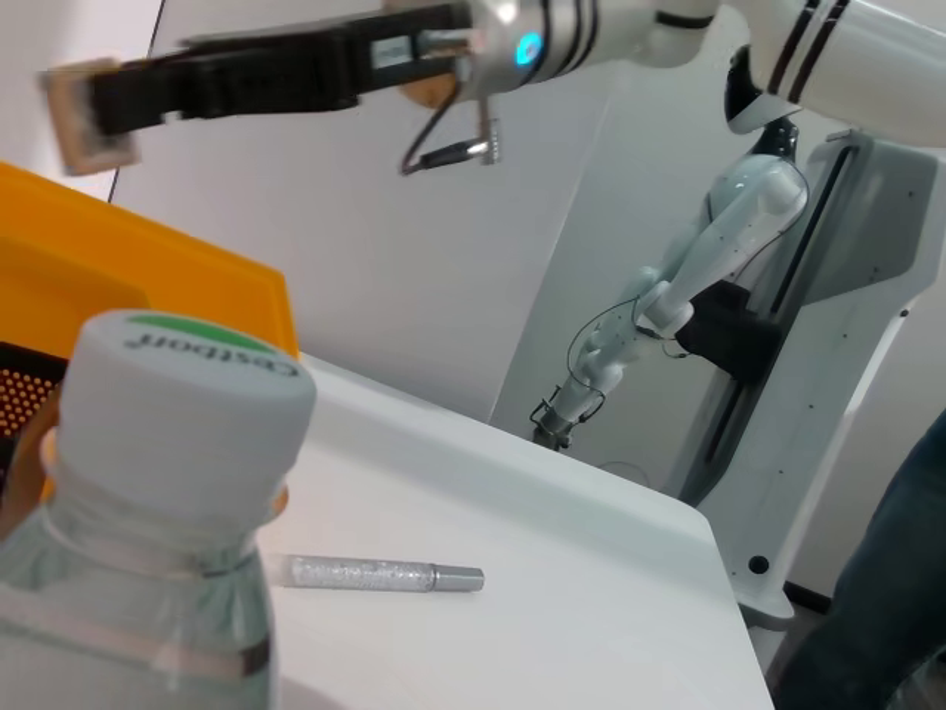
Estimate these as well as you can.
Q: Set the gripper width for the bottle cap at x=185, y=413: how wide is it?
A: About 31 mm across.
